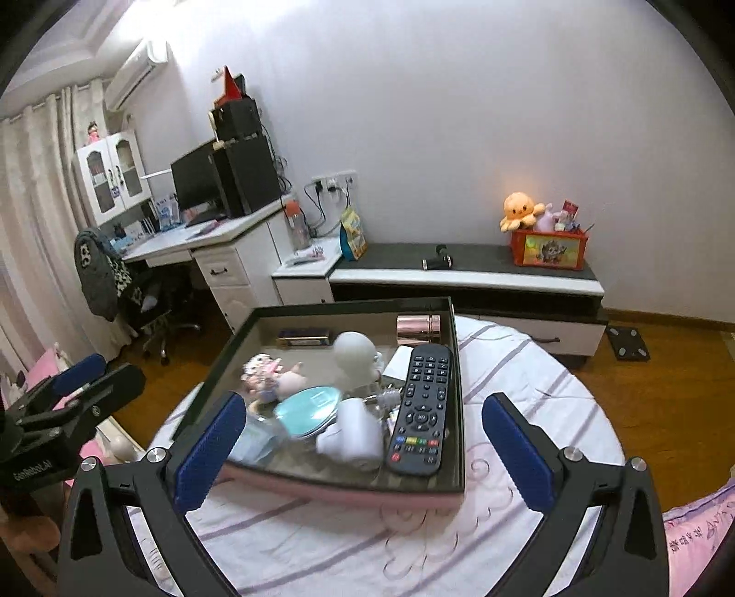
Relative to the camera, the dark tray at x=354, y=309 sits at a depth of 36.5 cm.
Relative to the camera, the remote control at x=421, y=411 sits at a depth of 23.0 cm.
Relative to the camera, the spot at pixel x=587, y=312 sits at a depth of 87.3 cm.
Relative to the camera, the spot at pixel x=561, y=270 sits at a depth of 94.4 cm.
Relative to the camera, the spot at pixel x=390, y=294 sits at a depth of 115.8 cm.
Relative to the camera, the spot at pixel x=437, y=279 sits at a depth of 104.6 cm.
